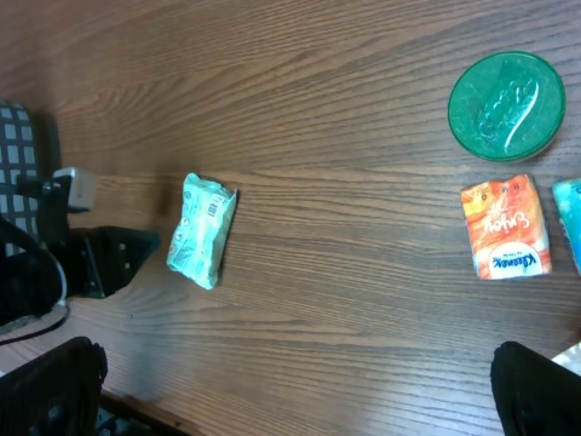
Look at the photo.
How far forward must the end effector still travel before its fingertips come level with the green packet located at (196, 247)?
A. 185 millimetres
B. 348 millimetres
B
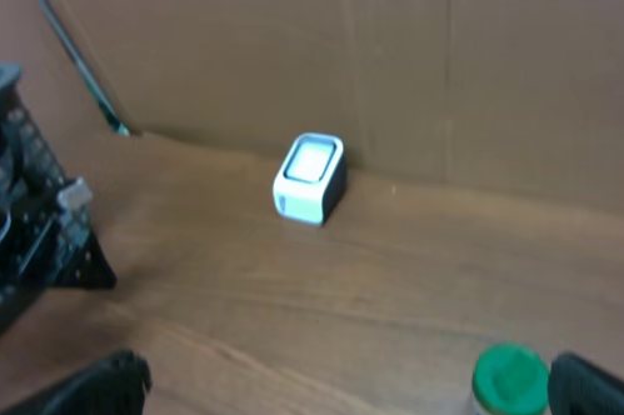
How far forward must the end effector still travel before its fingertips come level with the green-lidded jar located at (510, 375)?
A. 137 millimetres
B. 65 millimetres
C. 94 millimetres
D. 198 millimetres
D
